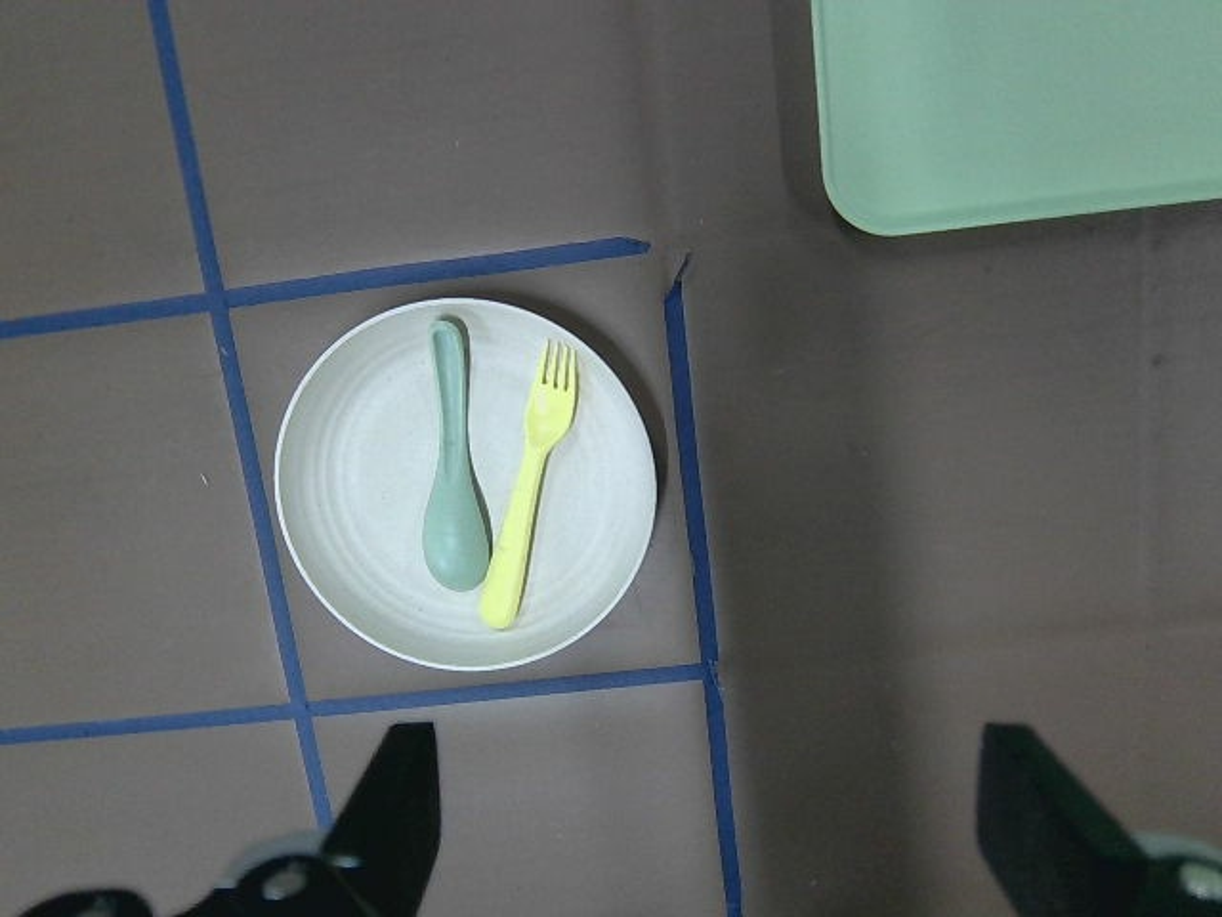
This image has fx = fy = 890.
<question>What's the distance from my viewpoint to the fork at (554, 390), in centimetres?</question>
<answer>The fork at (554, 390) sits about 46.8 cm away.</answer>
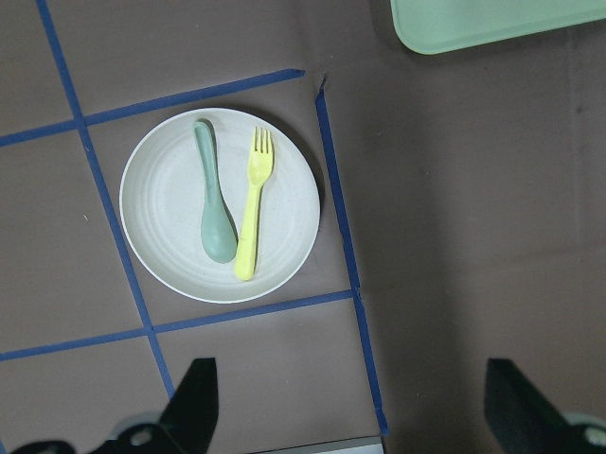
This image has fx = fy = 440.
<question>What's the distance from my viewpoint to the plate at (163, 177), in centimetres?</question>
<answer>The plate at (163, 177) sits about 46.0 cm away.</answer>
